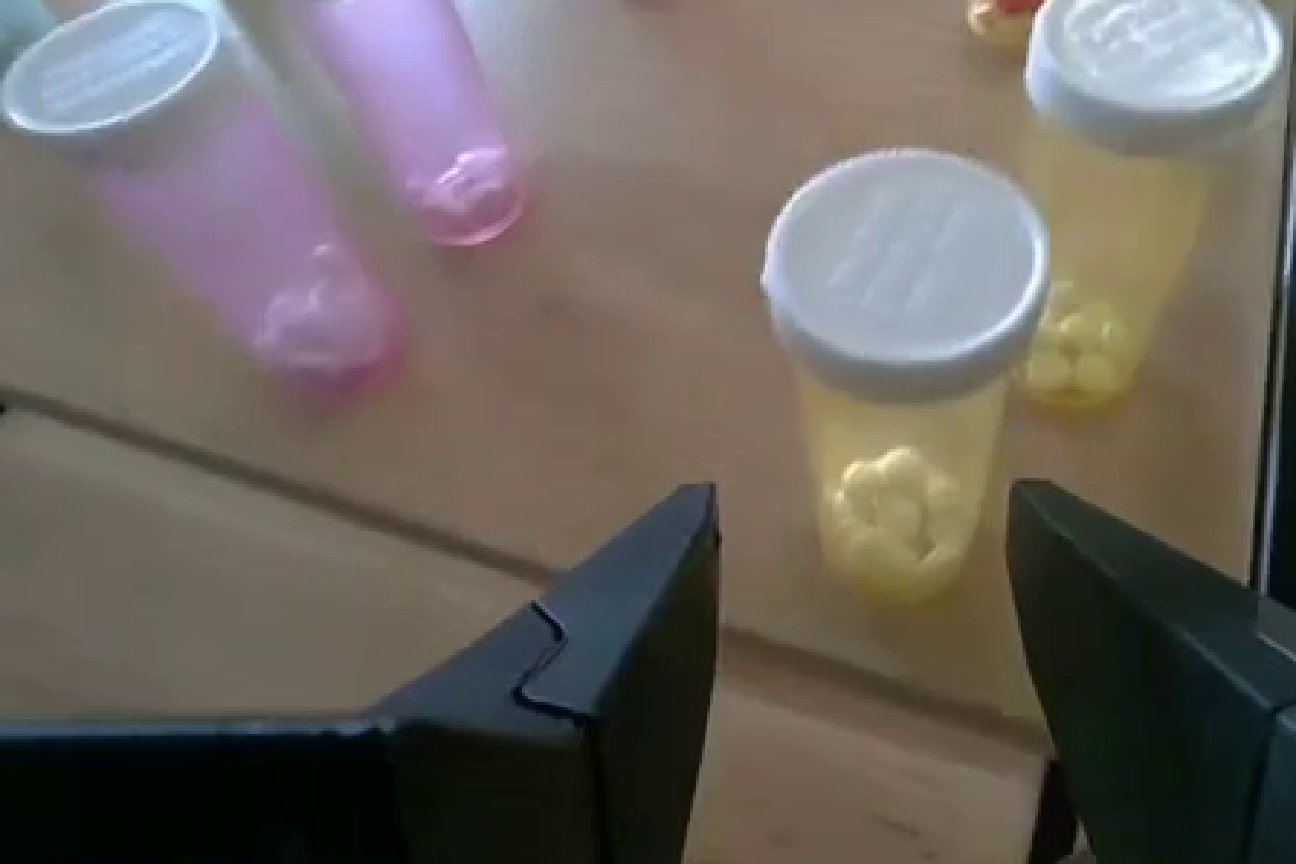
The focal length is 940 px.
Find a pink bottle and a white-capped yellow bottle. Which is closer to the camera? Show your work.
Pink bottle: at (123, 91), depth ~ 11.1 cm
White-capped yellow bottle: at (908, 239), depth ~ 8.8 cm
Comparison: 8.8 < 11.1
Closer to the camera: white-capped yellow bottle
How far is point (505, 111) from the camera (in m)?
0.20
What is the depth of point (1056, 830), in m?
0.24
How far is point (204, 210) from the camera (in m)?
0.12
